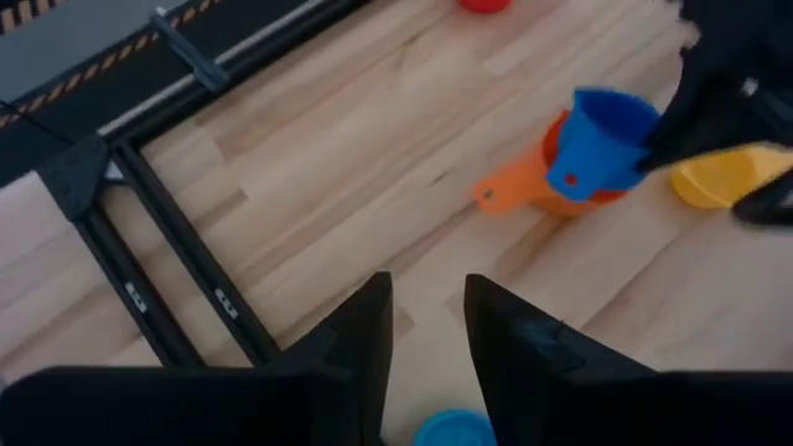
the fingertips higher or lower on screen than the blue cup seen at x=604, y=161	Lower.
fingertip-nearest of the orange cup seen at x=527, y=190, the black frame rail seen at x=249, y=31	The orange cup.
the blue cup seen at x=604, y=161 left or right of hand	Right.
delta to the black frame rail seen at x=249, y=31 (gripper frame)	Left: 7 inches / up: 4 inches / forward: 14 inches.
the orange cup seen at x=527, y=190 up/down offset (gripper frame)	Down: 1 inch.
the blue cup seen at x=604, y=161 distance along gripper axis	7 inches.
